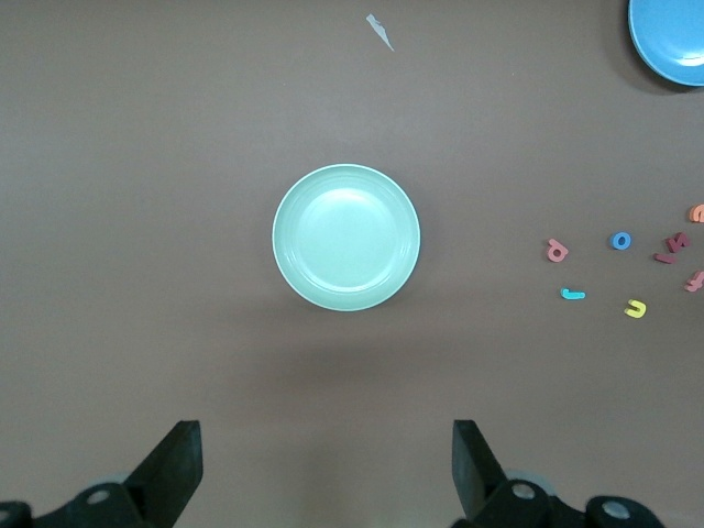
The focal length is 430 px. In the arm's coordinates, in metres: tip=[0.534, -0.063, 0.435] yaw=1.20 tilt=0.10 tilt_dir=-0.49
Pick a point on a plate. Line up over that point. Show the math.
Plate: at (345, 235)
Going straight down, the gripper lands at: (351, 255)
Error right in the image ≈ -0.007 m
Error up in the image ≈ 0.027 m
Image right, in the arm's axes = (cos(yaw), sin(yaw)) = (cos(1.20), sin(1.20)) = (0.362, 0.932)
Image up, in the arm's axes = (-sin(yaw), cos(yaw)) = (-0.932, 0.362)
Move = error right × image right + error up × image up = -0.007 × (0.362, 0.932) + 0.027 × (-0.932, 0.362) = (-0.028, 0.003) m
New position = tip + move = (0.534, -0.063) + (-0.028, 0.003) = (0.506, -0.060) m
Length of the move = √((-0.028)² + 0.003²) = 0.028 m
Lined up already (within 0.02 m)? 0.028 ≥ 0.02, so no
